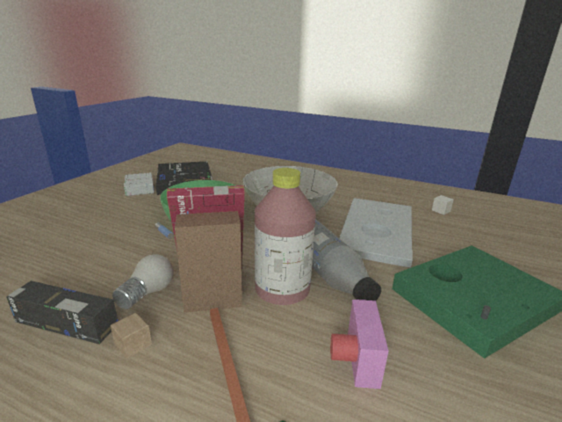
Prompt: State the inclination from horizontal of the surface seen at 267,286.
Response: 90°

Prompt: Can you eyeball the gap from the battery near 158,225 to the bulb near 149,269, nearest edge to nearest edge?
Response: 9.8cm

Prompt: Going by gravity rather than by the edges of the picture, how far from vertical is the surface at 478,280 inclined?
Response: 90°

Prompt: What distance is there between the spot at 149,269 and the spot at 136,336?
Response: 8.8cm

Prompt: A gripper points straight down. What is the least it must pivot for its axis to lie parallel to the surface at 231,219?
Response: 89°

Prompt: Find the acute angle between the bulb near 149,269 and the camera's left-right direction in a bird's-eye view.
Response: 69°

